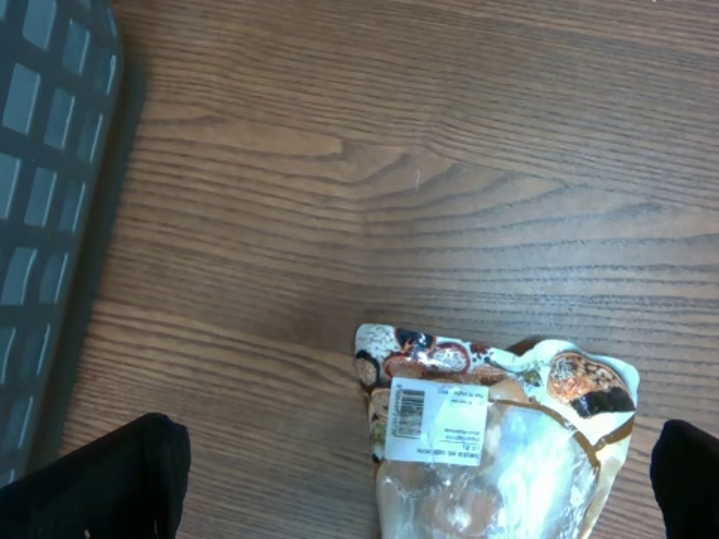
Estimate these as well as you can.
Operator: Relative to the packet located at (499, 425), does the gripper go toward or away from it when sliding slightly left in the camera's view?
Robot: Away from
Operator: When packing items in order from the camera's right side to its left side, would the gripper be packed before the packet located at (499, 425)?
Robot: No
